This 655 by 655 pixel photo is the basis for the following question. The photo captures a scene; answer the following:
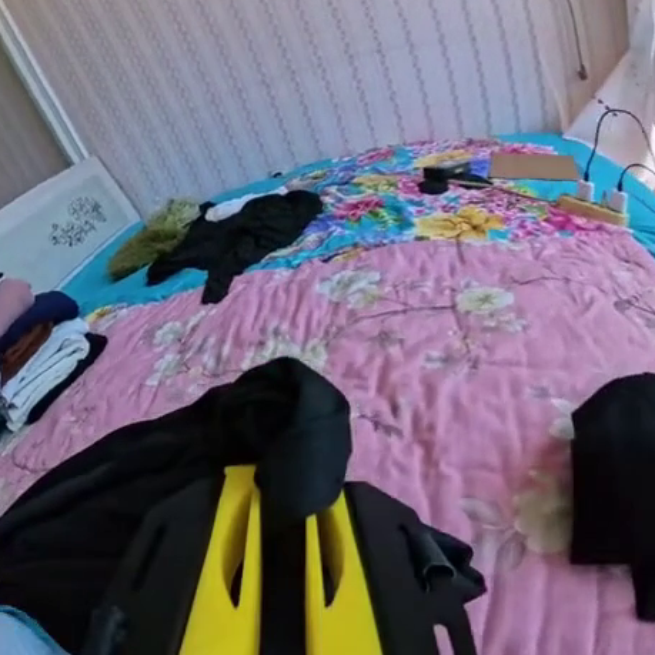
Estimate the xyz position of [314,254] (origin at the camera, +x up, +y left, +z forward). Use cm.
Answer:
(19.8, 3.2, 110.8)

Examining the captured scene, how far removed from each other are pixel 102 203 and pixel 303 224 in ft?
4.79

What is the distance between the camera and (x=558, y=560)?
12.75 inches

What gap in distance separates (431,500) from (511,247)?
0.66 metres

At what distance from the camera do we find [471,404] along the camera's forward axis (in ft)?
1.73

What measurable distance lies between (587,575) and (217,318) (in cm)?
84.7

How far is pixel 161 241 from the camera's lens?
1.58m

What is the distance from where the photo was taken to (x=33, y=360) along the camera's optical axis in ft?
2.94

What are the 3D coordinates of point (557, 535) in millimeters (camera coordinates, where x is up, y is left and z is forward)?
(-195, -251, 345)

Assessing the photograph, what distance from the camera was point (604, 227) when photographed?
35.12 inches

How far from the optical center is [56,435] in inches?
29.20

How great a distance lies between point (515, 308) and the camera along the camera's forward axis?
0.68 metres

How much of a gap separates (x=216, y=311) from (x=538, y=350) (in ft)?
2.29

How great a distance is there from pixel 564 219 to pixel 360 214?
57.4 cm

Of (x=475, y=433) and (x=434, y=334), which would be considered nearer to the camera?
(x=475, y=433)

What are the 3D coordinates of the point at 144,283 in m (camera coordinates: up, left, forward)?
(0.188, 0.643, 1.378)

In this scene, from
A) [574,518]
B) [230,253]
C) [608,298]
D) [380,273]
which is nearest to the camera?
[574,518]

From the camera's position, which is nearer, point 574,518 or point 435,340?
point 574,518

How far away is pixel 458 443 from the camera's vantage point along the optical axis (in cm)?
47.3

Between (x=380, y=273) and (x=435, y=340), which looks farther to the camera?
(x=380, y=273)

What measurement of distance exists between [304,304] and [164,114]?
1.78m

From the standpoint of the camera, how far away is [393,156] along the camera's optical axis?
1.76m

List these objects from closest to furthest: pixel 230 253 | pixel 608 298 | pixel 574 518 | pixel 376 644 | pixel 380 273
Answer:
pixel 376 644
pixel 574 518
pixel 608 298
pixel 380 273
pixel 230 253
